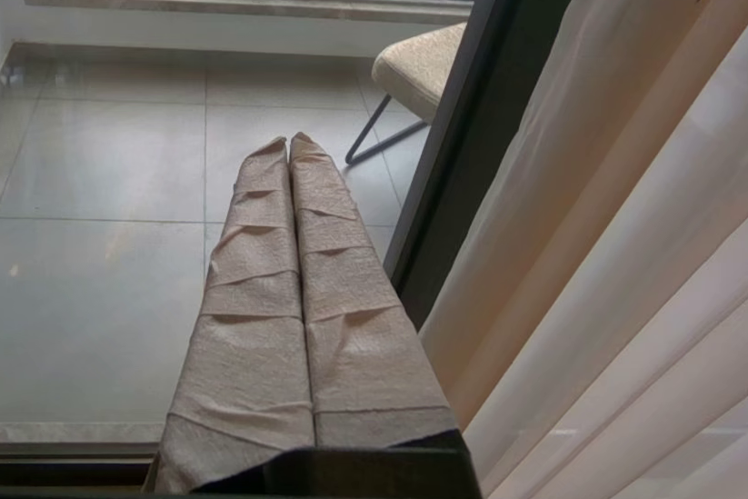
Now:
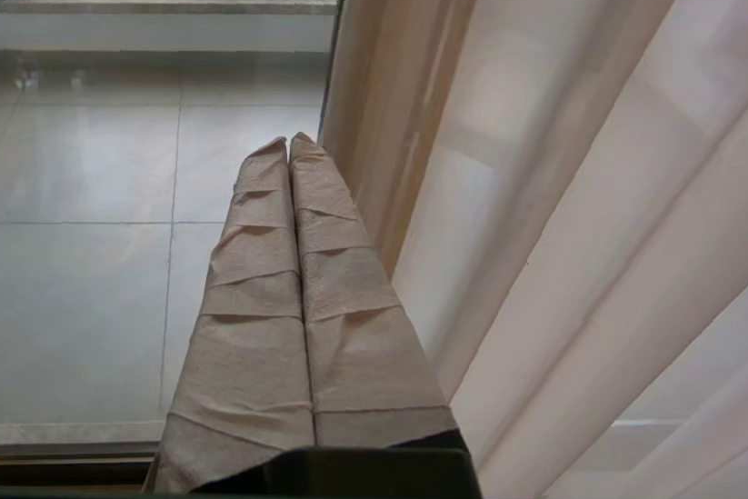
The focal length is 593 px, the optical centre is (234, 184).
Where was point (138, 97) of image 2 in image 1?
[164, 95]
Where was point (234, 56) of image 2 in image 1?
[258, 57]
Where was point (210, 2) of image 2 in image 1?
[238, 2]
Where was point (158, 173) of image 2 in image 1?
[188, 172]
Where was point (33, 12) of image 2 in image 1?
[59, 5]
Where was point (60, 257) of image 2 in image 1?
[94, 254]
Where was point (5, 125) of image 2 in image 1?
[31, 119]
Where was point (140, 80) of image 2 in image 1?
[165, 78]
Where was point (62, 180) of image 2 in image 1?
[91, 176]
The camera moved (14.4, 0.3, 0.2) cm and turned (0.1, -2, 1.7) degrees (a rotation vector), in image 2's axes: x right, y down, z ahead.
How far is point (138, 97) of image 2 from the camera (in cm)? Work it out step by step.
In image 1: (164, 95)
Lens distortion: small
Corrected for the turn = (164, 95) rotated by (-0.1, 2, -1.7) degrees = (182, 98)
Parallax in x = 182 - 138 = 44 px
Pixels from centre = 182 - 234 = -52 px
Depth = (focal length * move right - pixels from centre * move ahead) / parallax = (593 * 14.4 - (-52) * 0.2) / 44 = (8539.2 - (-10.4)) / 44 = 8549.6 / 44 = 194.3 cm
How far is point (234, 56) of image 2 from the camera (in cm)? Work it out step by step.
In image 1: (258, 57)
Lens distortion: small
Corrected for the turn = (258, 57) rotated by (-0.1, 2, -1.7) degrees = (275, 57)
Parallax in x = 275 - 234 = 41 px
Pixels from centre = 275 - 234 = 41 px
Depth = (focal length * move right - pixels from centre * move ahead) / parallax = (593 * 14.4 - 41 * 0.2) / 41 = (8539.2 - 8.2) / 41 = 8531 / 41 = 208.1 cm
